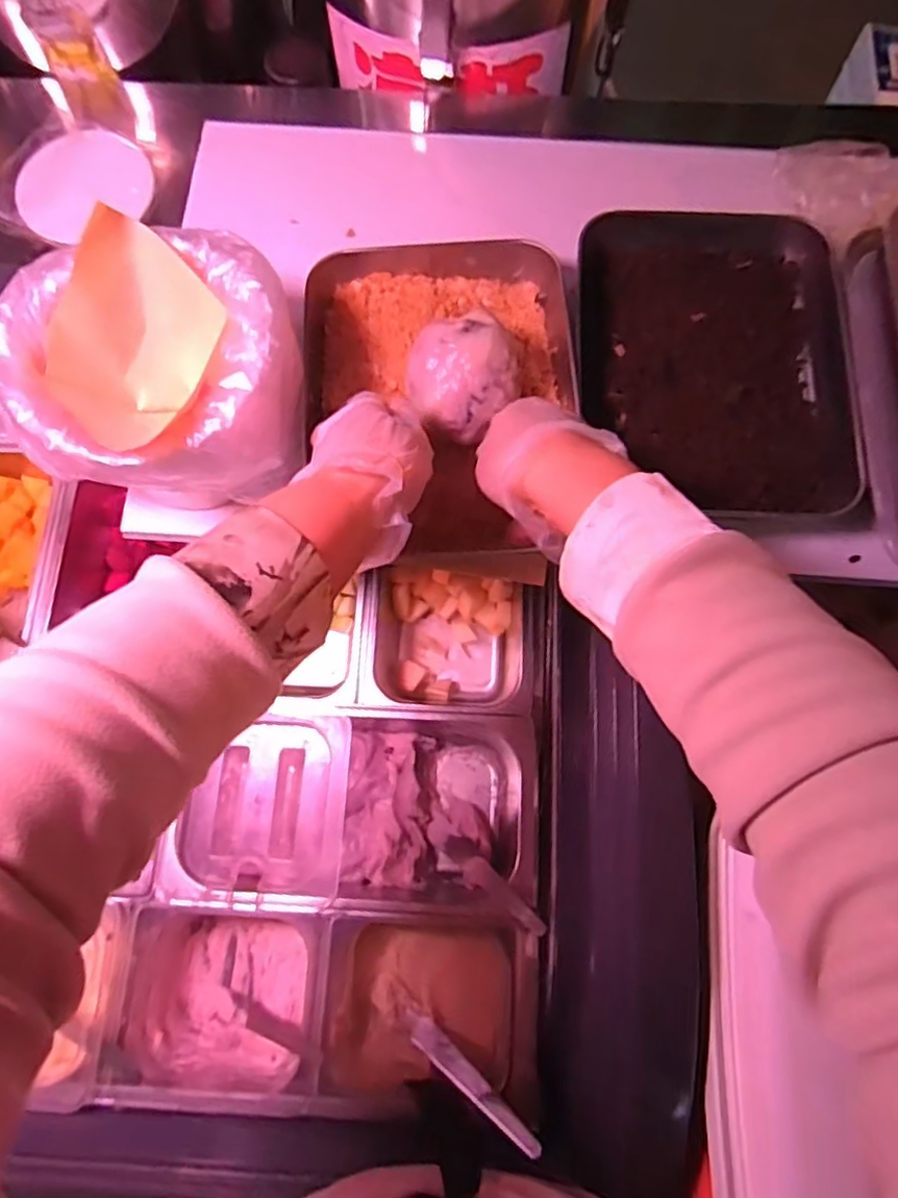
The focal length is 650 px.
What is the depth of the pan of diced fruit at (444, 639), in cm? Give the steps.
Endpoints: (362, 642), (526, 643)
True span ≈ 17.2 cm
Span in the image = sqrt((526 - 362)^2 + (643 - 642)^2) = 164 px
Depth = focal length * true span / span in the image = 650 * 17.2 / 164 = 68.2 cm
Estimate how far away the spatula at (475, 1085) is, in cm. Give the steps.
Endpoints: (408, 1015), (538, 1159)
True span ≈ 16.3 cm
Span in the image = sqrt((538 - 408)^2 + (1159 - 1015)^2) = 194 px
Depth = focal length * true span / span in the image = 650 * 16.3 / 194 = 54.6 cm
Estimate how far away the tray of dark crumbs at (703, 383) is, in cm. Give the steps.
Endpoints: (715, 214), (715, 516)
True span ≈ 23.0 cm
Span in the image = 516 - 214 = 302 px
Depth = focal length * true span / span in the image = 650 * 23.0 / 302 = 49.5 cm
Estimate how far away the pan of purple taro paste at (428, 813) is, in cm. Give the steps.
Endpoints: (428, 725), (428, 903)
True span ≈ 17.6 cm
Span in the image = 903 - 725 = 178 px
Depth = focal length * true span / span in the image = 650 * 17.6 / 178 = 64.3 cm
